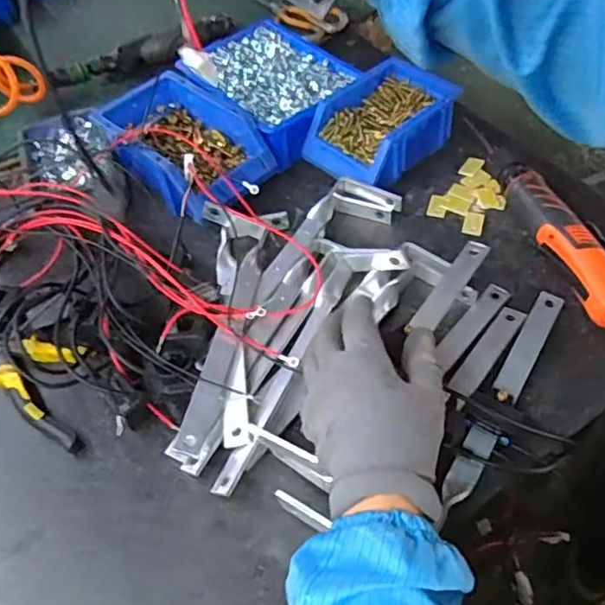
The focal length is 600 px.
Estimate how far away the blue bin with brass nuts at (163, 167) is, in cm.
65.4
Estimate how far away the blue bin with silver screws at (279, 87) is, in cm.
72.3
